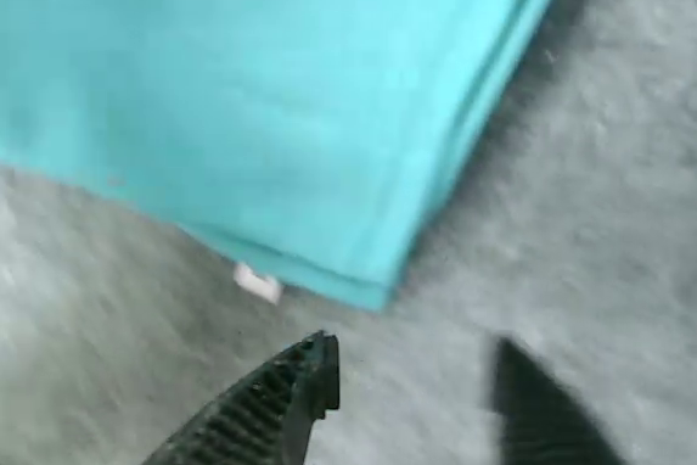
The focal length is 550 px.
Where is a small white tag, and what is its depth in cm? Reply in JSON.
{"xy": [256, 283], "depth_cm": 19.3}
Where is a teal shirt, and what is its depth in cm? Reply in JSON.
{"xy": [235, 101], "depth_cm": 17.8}
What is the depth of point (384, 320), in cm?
18.8
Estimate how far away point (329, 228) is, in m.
0.184
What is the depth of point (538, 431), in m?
0.098
